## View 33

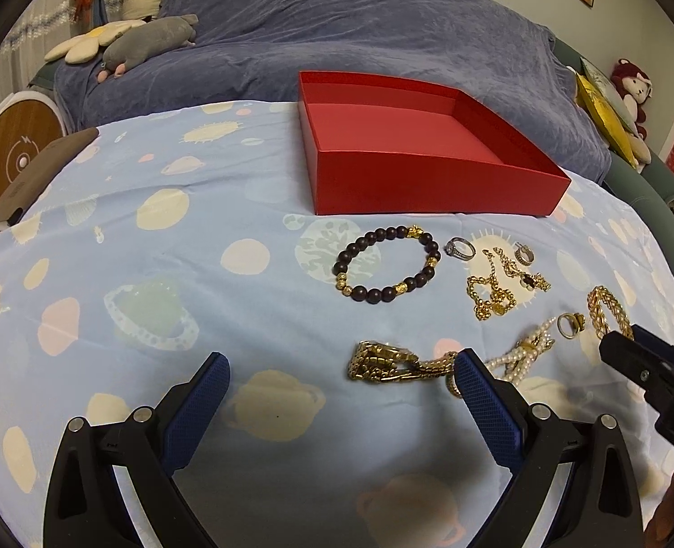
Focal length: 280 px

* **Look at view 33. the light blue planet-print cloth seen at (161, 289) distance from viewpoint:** 13.7 cm
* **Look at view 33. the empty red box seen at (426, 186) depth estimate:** 17.6 cm
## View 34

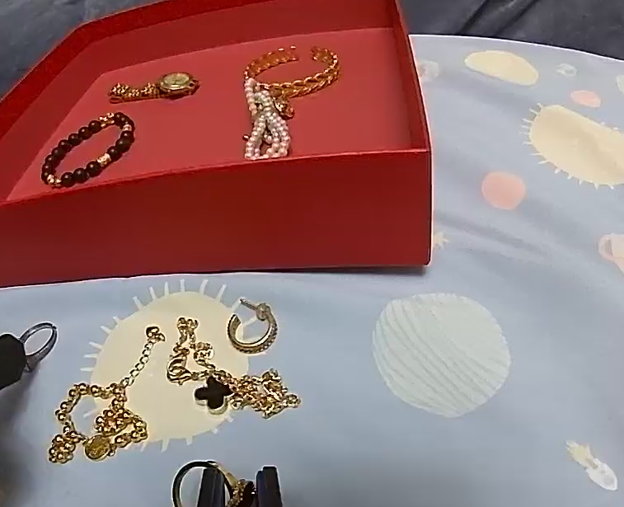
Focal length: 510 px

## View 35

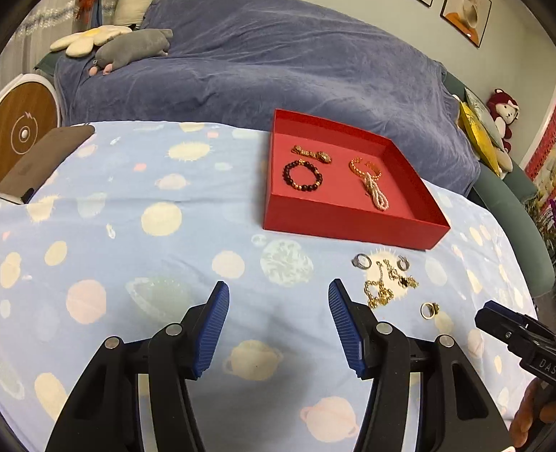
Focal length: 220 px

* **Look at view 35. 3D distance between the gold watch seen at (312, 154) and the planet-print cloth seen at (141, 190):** 26.4 cm
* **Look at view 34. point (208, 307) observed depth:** 18.6 cm
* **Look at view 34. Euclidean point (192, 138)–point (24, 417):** 17.2 cm
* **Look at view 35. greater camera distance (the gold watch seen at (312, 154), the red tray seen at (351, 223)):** the gold watch
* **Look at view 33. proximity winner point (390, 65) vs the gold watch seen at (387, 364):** the gold watch seen at (387, 364)
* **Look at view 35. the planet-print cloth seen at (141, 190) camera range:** 22.8 cm
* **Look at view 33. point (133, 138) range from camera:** 25.4 cm
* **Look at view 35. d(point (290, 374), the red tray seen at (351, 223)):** 15.6 cm
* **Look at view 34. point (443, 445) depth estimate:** 13.9 cm
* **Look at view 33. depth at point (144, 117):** 29.9 cm
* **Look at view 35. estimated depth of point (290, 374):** 14.2 cm
